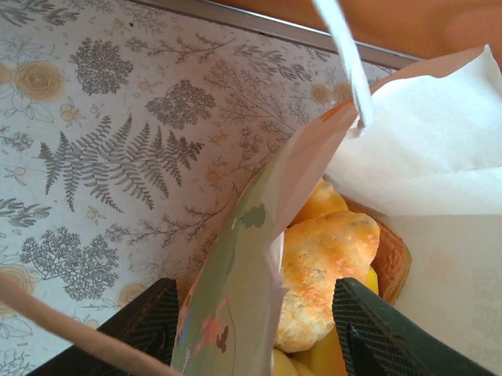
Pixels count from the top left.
What distance lies between the paper bag at (424, 168) and the tips of the gripper?
(a) 26 cm
(b) 13 cm
=> b
sideways move needed to align with the bread at (330, 247)?
(a) right by 4 cm
(b) left by 4 cm
=> a
How far should I advance the hand so its fingertips are level with the bread at (330, 247)?
(a) 3 cm
(b) 6 cm
(c) 4 cm
=> b
